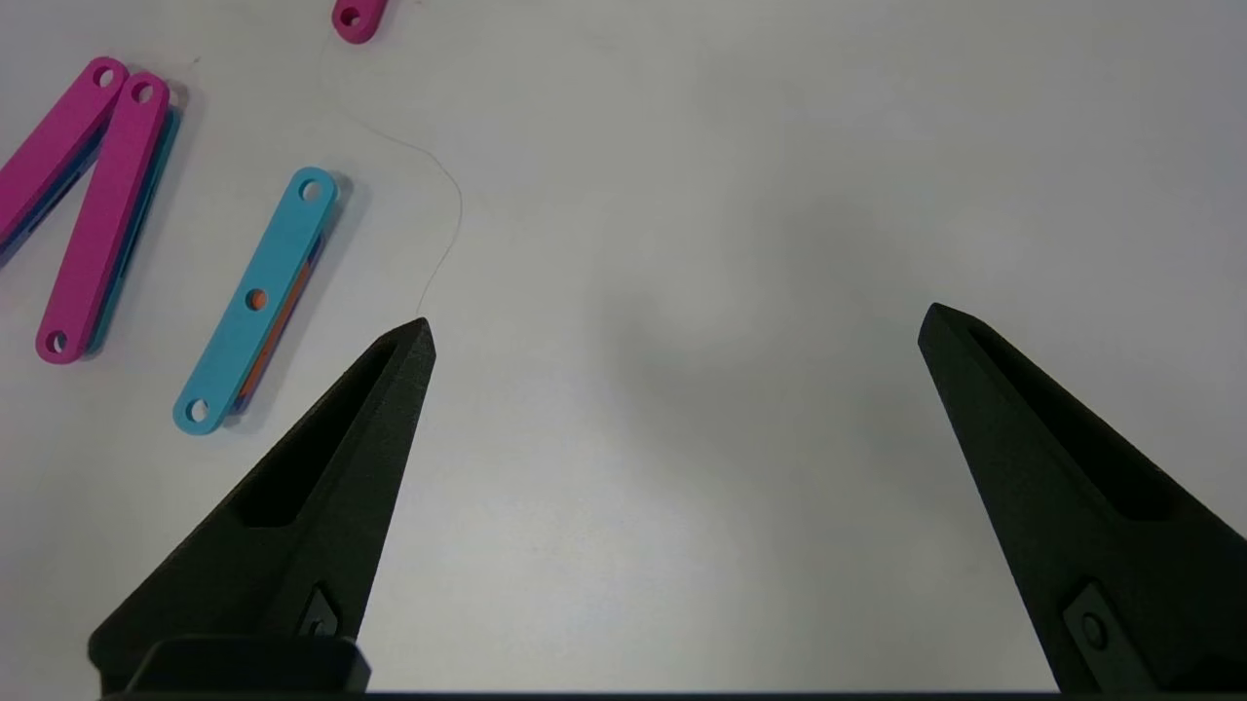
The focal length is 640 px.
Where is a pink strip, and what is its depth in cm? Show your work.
Position in the image: (128, 147)
Opposite edges: (55, 363), (152, 75)
Size in pixels = √((152 − 55)² + (363 − 75)²) = 304 px
Physical size ≈ 12.9 cm
Distance = focal length × physical size ÷ size in pixels = 640 × 12.9 ÷ 304 = 27.2 cm
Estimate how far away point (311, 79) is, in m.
0.28
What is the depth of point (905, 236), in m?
0.26
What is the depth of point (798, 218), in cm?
25.9
